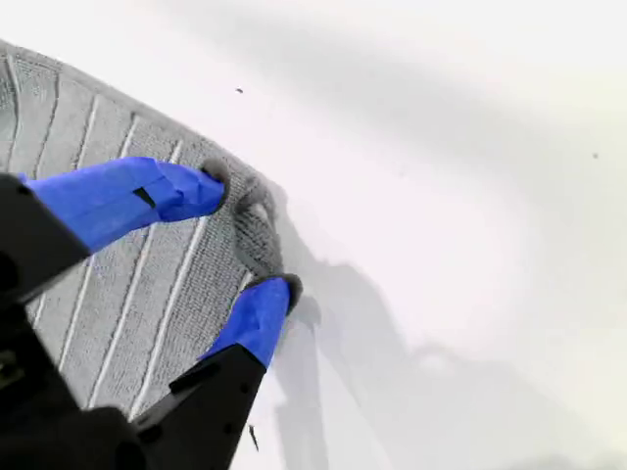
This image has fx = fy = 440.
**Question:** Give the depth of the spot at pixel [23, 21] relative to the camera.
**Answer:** The camera is 0.230 metres from the spot at pixel [23, 21].

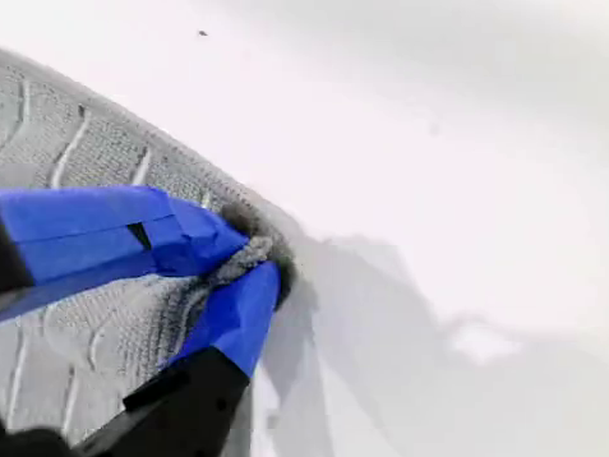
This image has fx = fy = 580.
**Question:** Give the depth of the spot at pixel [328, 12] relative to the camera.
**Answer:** The camera is 0.190 metres from the spot at pixel [328, 12].

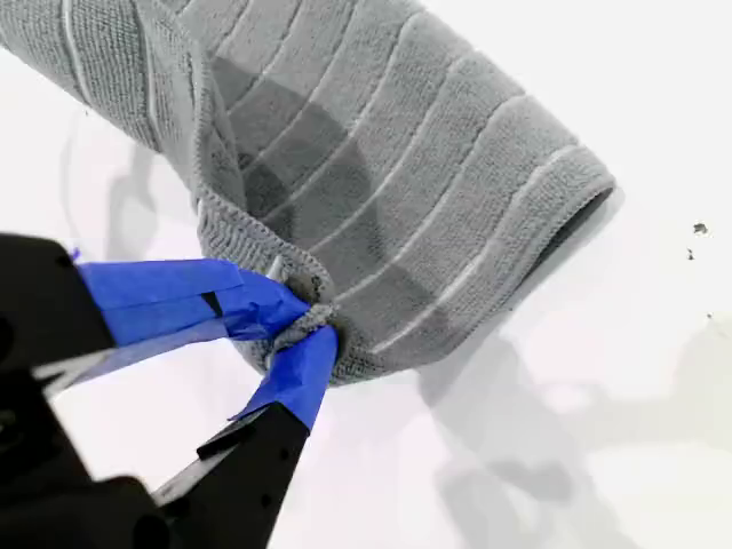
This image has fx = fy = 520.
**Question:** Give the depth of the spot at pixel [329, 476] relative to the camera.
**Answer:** The camera is 0.252 metres from the spot at pixel [329, 476].

